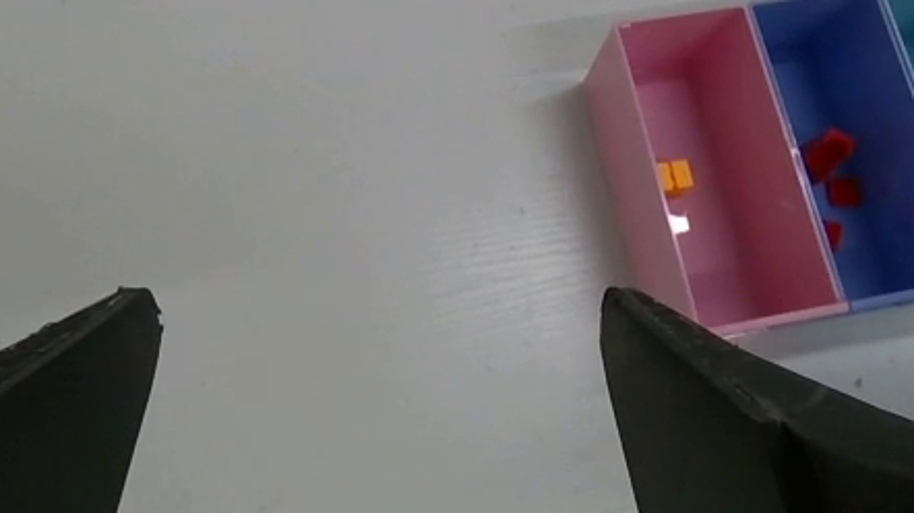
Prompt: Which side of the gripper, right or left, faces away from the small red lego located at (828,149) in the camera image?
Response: left

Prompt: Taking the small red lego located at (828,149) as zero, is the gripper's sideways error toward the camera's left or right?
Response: left

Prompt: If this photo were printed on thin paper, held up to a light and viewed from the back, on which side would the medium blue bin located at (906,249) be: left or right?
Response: left

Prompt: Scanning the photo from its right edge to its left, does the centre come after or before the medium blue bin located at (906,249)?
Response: after

